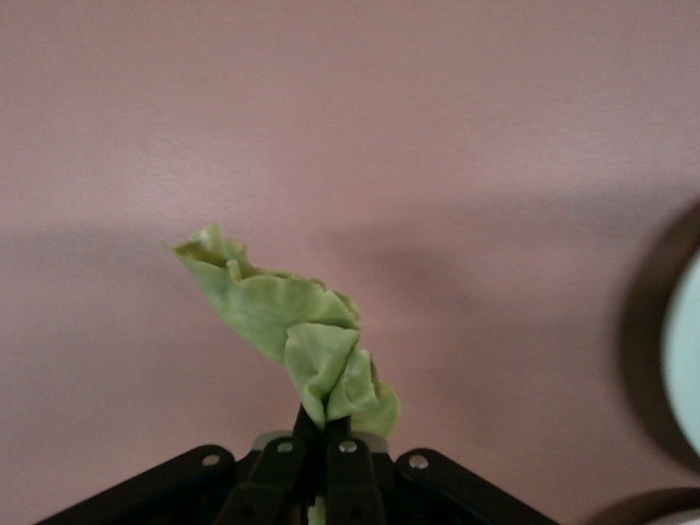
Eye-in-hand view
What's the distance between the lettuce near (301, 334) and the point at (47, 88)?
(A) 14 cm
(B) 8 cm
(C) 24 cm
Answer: C
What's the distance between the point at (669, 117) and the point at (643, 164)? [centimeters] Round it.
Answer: 3 cm
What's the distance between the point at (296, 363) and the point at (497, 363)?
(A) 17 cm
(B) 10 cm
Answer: A
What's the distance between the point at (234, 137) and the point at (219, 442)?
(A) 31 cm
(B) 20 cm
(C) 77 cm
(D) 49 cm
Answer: B
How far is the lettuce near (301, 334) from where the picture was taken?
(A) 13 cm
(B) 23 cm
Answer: A
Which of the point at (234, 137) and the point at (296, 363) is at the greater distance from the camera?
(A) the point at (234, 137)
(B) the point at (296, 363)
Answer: A
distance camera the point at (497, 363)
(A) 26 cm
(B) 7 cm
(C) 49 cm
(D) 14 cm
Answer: A
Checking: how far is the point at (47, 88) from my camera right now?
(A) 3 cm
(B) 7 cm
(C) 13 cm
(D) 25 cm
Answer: D
